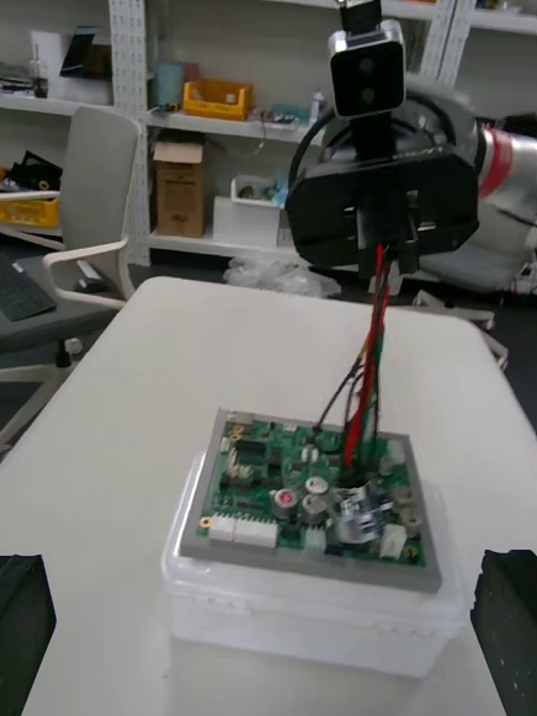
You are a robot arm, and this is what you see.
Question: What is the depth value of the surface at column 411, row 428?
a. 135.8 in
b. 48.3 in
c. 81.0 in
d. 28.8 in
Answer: d

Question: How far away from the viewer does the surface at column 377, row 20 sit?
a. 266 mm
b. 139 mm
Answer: a

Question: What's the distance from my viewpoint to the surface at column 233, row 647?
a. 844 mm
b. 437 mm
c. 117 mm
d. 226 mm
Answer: b

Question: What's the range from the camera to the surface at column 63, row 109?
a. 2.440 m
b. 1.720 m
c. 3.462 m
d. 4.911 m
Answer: a

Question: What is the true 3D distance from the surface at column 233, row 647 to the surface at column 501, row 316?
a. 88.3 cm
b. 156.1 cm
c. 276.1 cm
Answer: c

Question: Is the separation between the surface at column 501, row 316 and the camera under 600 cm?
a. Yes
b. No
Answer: a

